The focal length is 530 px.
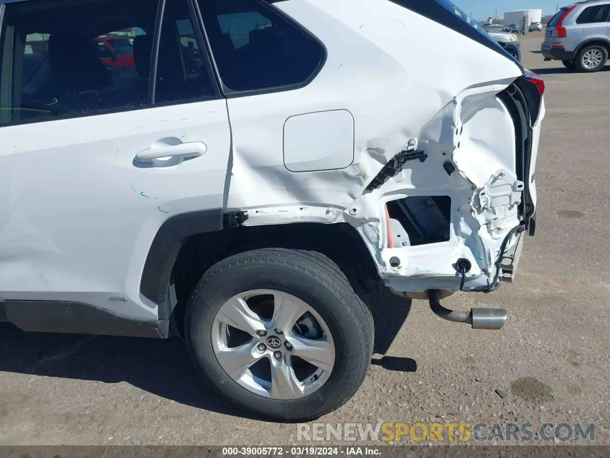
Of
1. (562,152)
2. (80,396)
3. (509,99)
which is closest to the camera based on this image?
(509,99)

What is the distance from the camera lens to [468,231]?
2.33 metres

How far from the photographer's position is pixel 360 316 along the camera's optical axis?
7.97ft

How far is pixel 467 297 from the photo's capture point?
3.66m

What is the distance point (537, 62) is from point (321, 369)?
19556 millimetres

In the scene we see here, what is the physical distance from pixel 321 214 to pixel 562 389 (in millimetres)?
1645

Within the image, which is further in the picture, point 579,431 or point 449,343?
point 449,343

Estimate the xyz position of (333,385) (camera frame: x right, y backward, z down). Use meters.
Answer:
(0.14, -2.54, 0.75)

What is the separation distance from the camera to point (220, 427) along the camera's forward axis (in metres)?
2.69

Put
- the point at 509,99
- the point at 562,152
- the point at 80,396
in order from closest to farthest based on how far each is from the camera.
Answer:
1. the point at 509,99
2. the point at 80,396
3. the point at 562,152

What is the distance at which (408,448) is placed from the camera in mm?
2514

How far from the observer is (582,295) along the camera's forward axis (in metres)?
3.61

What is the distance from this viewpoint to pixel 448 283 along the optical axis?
2.38 metres

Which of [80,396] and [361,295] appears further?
[80,396]

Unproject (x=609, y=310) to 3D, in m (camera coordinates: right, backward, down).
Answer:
(1.96, -3.42, 0.52)

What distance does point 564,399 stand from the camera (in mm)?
2734

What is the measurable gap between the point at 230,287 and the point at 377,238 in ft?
2.34

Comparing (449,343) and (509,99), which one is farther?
(449,343)

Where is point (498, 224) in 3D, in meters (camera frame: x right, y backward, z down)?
(0.85, -2.33, -0.02)

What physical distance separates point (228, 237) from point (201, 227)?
0.23m

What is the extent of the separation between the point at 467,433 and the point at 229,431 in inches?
46.0

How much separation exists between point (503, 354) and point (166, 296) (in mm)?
1936

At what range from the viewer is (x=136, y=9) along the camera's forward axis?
2482 mm
